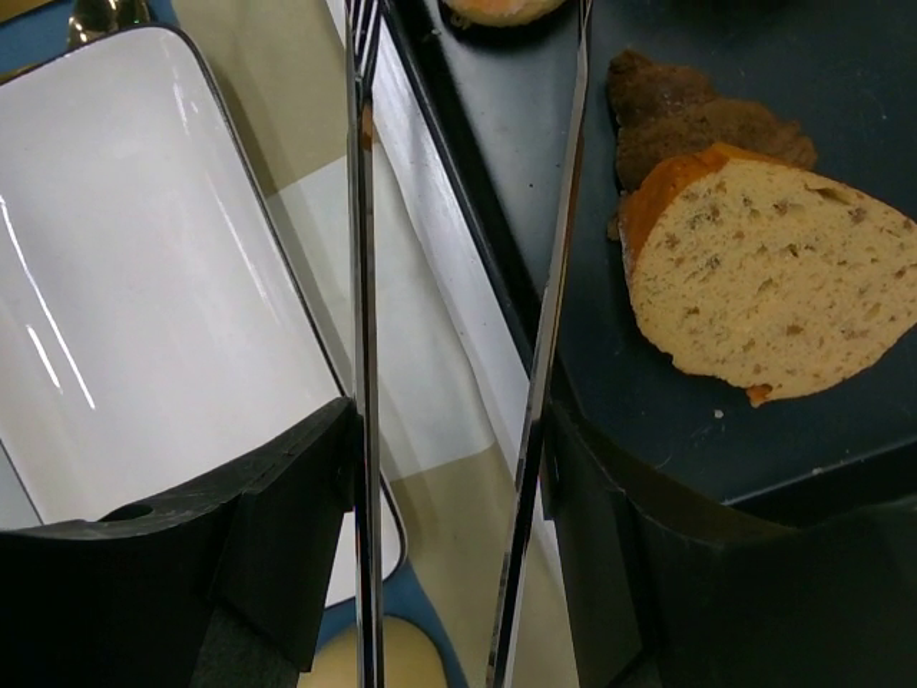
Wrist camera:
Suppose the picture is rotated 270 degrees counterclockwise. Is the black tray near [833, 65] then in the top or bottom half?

Bottom.

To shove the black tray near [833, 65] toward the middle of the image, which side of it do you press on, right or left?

Right.

